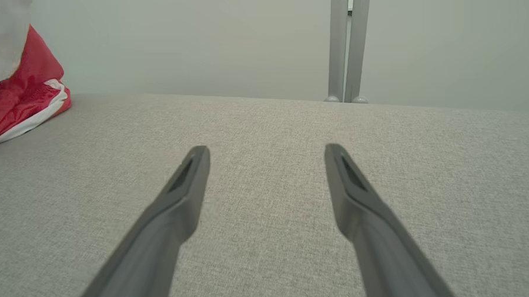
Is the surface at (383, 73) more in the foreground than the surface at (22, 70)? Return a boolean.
false
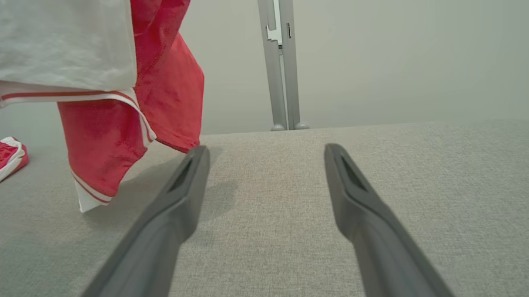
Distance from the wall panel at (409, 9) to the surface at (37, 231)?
approximately 77.7 cm
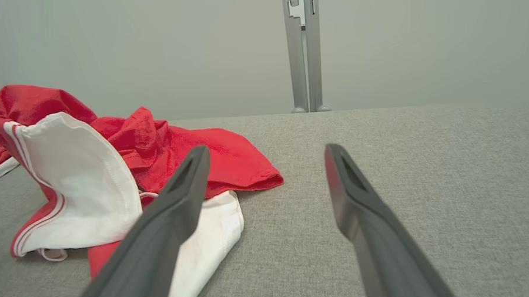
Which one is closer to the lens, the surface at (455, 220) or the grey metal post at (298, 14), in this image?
the surface at (455, 220)
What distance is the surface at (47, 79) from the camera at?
approximately 84.8 cm
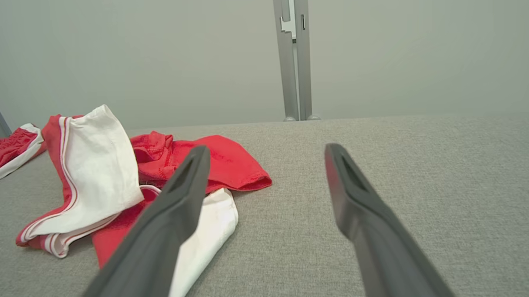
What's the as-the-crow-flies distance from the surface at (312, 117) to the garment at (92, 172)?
approximately 60.0 cm
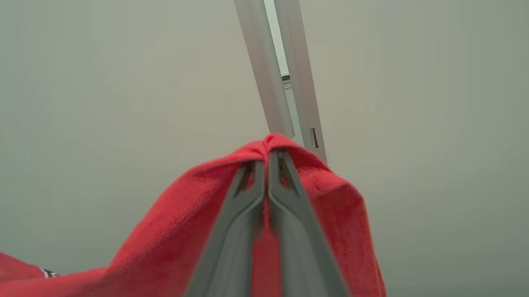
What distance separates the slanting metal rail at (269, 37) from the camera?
approximately 40.6 cm
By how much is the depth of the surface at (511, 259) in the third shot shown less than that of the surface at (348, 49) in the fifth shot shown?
18.5 cm
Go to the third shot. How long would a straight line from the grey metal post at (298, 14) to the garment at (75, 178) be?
approximately 57.4 cm
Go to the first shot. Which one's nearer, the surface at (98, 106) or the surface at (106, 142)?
the surface at (106, 142)
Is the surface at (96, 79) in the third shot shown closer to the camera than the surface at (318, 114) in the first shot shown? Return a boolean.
false
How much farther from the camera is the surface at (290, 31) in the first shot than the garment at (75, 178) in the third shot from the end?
39.5 cm
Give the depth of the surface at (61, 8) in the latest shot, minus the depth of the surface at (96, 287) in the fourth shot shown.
36.5 cm
